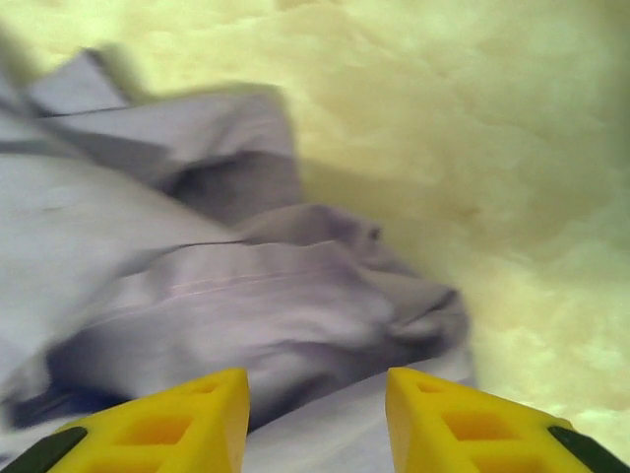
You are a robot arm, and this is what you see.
pixel (94, 373) camera depth: 0.150 metres
measured depth of pixel (160, 39): 0.201 metres
pixel (472, 152) depth (from camera): 0.193 metres
